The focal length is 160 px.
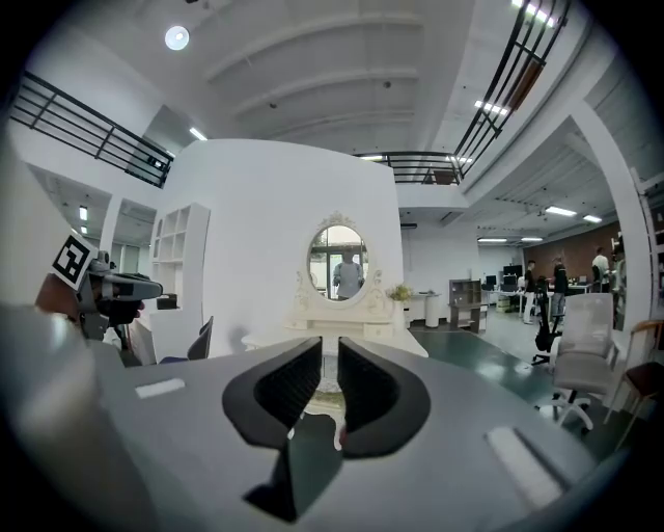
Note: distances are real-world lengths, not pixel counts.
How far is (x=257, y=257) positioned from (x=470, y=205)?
3667mm

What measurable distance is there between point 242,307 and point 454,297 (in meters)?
4.67

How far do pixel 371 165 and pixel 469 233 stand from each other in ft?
13.09

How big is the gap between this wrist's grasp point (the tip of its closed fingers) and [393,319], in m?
1.07

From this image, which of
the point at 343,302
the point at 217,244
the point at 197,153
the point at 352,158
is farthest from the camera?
the point at 197,153

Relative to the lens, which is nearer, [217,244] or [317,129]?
[217,244]

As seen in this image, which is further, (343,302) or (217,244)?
(217,244)

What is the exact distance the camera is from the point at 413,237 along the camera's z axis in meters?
3.71

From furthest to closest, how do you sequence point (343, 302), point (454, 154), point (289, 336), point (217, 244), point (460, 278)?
1. point (460, 278)
2. point (454, 154)
3. point (217, 244)
4. point (343, 302)
5. point (289, 336)

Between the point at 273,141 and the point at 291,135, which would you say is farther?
the point at 291,135

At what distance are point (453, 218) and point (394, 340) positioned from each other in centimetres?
357.4

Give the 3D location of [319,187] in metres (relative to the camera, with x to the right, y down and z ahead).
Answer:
(-0.086, -0.635, 1.289)

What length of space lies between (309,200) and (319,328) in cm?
104.2

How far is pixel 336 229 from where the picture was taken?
123.7cm

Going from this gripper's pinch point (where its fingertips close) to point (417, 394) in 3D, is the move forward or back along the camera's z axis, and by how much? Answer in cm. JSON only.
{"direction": "back", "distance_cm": 6.1}

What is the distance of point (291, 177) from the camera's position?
136.8 cm

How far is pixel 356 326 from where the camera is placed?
1036 millimetres

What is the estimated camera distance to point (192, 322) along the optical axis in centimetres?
133.9

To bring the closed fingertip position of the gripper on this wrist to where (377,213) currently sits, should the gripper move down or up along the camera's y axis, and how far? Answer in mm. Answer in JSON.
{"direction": "up", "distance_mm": 423}

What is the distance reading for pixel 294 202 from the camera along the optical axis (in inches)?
52.12

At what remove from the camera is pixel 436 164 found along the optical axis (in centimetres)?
271.5

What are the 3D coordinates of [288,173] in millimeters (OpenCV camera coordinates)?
(-386, -848, 1380)

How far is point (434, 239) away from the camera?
358.2cm

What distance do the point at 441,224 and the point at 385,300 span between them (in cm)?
373.9

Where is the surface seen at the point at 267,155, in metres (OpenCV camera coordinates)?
(-0.681, -1.163, 1.479)

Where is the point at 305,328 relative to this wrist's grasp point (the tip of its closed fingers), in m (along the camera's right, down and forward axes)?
(-0.157, 0.424, 0.935)

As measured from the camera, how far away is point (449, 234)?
11.433 ft
